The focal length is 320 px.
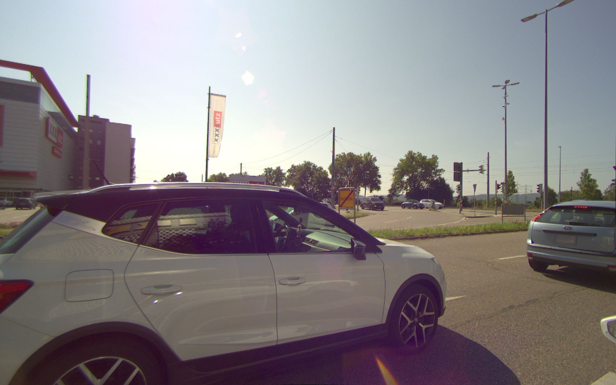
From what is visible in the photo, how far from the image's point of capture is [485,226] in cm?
1412

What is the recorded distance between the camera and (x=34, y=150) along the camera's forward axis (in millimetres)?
65774

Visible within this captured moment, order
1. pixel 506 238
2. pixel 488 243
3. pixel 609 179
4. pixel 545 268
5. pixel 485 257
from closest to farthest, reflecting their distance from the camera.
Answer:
pixel 545 268, pixel 485 257, pixel 488 243, pixel 506 238, pixel 609 179

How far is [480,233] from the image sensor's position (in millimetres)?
12745

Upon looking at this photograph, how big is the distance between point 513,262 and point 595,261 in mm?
1790

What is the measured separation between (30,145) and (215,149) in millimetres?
63372

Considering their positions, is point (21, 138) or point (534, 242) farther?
point (21, 138)

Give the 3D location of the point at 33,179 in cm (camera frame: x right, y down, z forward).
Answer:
(-5747, -305, 6557)

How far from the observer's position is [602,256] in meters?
5.39

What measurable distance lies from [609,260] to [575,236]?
0.63 meters

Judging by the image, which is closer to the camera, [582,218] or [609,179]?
[582,218]

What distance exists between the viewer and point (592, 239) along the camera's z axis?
5.52 meters

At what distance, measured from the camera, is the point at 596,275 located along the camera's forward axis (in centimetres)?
606

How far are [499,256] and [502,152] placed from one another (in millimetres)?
33469

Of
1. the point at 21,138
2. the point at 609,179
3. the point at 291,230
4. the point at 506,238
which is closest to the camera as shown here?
the point at 291,230

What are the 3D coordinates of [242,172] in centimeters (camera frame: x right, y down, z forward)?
(-1454, -455, 6712)

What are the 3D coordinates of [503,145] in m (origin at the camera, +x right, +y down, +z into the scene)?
(22.03, -5.40, 36.01)

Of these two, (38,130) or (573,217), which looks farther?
(38,130)

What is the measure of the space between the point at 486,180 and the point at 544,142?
59123mm

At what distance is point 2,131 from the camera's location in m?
63.2

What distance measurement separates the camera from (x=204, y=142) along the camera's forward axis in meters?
26.2

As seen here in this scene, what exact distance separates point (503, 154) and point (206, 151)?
32.1 meters

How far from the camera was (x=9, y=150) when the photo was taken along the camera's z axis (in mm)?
63712
